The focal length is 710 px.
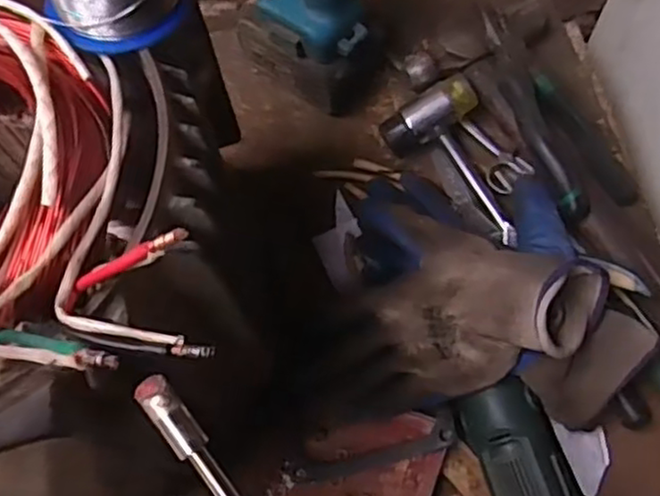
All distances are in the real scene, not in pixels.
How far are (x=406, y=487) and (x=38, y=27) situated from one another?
1.154 feet

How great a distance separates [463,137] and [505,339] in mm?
211

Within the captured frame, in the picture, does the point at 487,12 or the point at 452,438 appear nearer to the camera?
the point at 452,438

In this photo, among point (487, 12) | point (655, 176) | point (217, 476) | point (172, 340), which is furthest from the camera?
point (655, 176)

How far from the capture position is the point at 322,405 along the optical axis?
0.496 meters

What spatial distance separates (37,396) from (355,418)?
0.267 metres

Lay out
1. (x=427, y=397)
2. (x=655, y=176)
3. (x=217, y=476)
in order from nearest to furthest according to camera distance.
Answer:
(x=217, y=476)
(x=427, y=397)
(x=655, y=176)

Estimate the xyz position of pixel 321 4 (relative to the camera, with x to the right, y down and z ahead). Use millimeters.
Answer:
(-6, -184, 536)

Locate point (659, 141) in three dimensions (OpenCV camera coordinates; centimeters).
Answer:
(30.4, -9.8, 65.0)

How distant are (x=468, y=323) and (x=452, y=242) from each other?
0.066 meters

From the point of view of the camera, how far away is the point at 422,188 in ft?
1.822

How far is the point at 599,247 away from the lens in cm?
49.8

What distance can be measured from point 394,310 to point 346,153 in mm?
169

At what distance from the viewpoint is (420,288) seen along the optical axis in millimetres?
469

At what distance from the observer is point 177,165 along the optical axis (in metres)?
0.293

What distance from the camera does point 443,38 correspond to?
573 mm

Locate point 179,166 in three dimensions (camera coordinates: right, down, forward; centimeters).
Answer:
(-6.2, -3.4, 29.4)

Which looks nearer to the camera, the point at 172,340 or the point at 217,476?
the point at 217,476

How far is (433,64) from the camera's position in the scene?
1.865 feet

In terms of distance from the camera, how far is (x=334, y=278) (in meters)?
0.548

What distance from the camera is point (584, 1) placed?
935 millimetres

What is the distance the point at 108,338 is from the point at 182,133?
102 mm

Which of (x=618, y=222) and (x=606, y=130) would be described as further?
(x=606, y=130)
